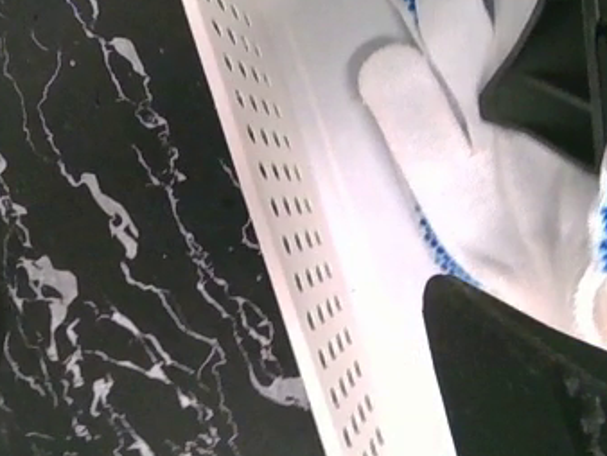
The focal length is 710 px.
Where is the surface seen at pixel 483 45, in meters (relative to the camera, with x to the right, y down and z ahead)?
(0.075, -0.077, 0.303)

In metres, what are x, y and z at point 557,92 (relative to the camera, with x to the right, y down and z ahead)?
(0.090, -0.049, 0.261)

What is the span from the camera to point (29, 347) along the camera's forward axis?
376mm

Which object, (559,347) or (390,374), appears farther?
(390,374)

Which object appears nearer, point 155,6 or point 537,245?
point 537,245

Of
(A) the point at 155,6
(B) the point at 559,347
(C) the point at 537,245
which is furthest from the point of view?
(A) the point at 155,6

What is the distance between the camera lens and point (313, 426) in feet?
1.12

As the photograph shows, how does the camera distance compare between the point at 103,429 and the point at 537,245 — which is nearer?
the point at 537,245

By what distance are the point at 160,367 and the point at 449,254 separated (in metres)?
0.15

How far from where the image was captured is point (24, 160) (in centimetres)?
37.3

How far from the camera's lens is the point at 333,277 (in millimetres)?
317

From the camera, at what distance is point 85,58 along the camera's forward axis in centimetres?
36.3

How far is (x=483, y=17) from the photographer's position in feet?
0.99

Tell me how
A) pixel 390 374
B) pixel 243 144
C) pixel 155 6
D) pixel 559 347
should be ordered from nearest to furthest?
pixel 559 347 < pixel 243 144 < pixel 390 374 < pixel 155 6

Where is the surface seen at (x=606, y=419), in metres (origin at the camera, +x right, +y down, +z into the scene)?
(0.034, 0.022, 0.085)

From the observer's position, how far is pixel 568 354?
10.3cm

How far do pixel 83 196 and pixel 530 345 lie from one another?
0.30 metres

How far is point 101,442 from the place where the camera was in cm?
36.7

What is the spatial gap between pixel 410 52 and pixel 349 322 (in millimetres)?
122

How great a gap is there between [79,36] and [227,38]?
0.13 meters

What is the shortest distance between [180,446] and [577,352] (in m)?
0.29

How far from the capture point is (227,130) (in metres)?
0.26

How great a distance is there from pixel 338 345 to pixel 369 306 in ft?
0.14
